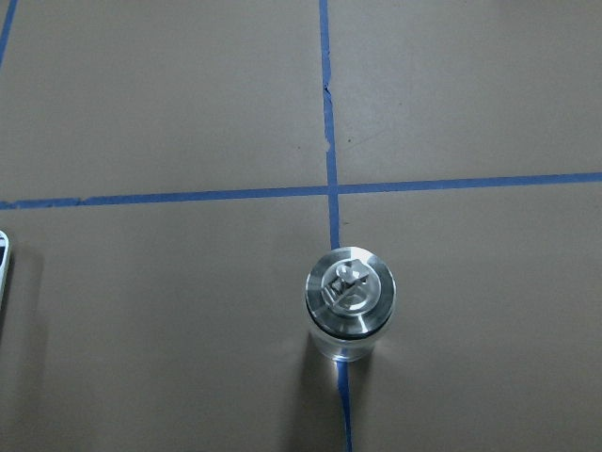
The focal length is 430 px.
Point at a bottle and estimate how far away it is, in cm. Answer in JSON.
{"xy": [350, 286], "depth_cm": 24.1}
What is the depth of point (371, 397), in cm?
38.0
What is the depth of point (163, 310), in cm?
41.5
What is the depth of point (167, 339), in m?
0.41
